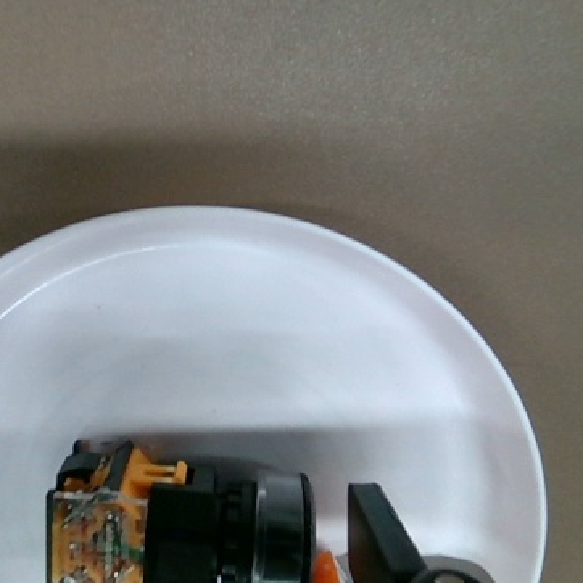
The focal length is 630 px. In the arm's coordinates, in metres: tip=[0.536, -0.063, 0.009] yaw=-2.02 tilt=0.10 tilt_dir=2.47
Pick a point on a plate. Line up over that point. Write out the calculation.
Plate: at (239, 335)
Going straight down, the gripper lands at: (163, 496)
Offset right in the picture ≈ 0.020 m
Offset up in the picture ≈ 0.042 m
Picture right, in the arm's axes = (cos(yaw), sin(yaw)) = (cos(-2.02), sin(-2.02)) = (-0.434, -0.901)
Picture up, in the arm's axes = (-sin(yaw), cos(yaw)) = (0.901, -0.434)
Move = offset right × picture right + offset up × picture up = 0.020 × (-0.434, -0.901) + 0.042 × (0.901, -0.434) = (0.029, -0.036) m
Target = tip + move = (0.536, -0.063) + (0.029, -0.036) = (0.565, -0.099) m
Distance to move = √(0.029² + (-0.036)²) = 0.046 m
Lined up to begin with (within 0.02 m)? 0.046 ≥ 0.02, so no
